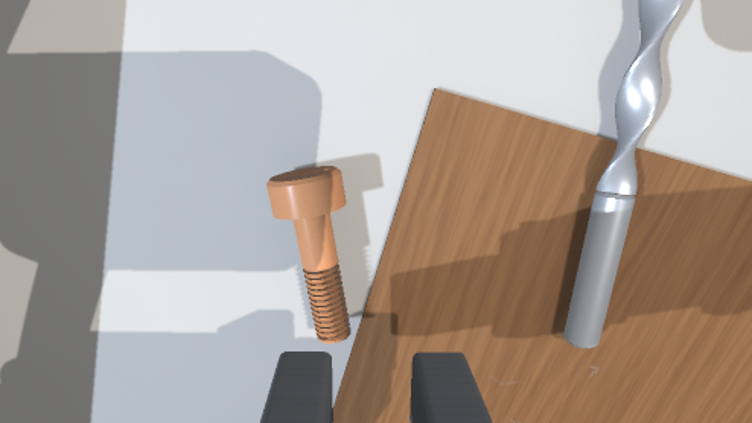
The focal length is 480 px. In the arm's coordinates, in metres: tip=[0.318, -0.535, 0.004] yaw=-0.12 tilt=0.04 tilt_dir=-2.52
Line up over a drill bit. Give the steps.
Drill bit: pixel (621, 171)
Spot straight below the gripper: (371, 320)
Error right in the image ~ 0.049 m
Error up in the image ~ 0.036 m
Image right, in the arm's axes = (cos(yaw), sin(yaw)) = (cos(-0.12), sin(-0.12)) = (0.993, -0.120)
Image up, in the arm's axes = (-sin(yaw), cos(yaw)) = (0.120, 0.993)
Move = error right * image right + error up * image up = 0.049 * (0.993, -0.120) + 0.036 * (0.120, 0.993) = (0.053, 0.030) m
Goal = tip + move = (0.318, -0.535) + (0.053, 0.030) = (0.371, -0.505) m
Distance to move = sqrt(0.053**2 + 0.030**2) = 0.061 m
Lined up already (within 0.02 m)? 0.061 >= 0.02, so no
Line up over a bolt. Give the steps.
Bolt: pixel (315, 241)
Spot straight below the gripper: (371, 320)
Error right in the image ~ -0.011 m
Error up in the image ~ 0.023 m
Image right, in the arm's axes = (cos(yaw), sin(yaw)) = (cos(-0.12), sin(-0.12)) = (0.993, -0.120)
Image up, in the arm's axes = (-sin(yaw), cos(yaw)) = (0.120, 0.993)
Move = error right * image right + error up * image up = -0.011 * (0.993, -0.120) + 0.023 * (0.120, 0.993) = (-0.008, 0.024) m
Goal = tip + move = (0.318, -0.535) + (-0.008, 0.024) = (0.310, -0.511) m
Distance to move = sqrt((-0.008)**2 + 0.024**2) = 0.025 m
Lined up already (within 0.02 m)? 0.025 >= 0.02, so no
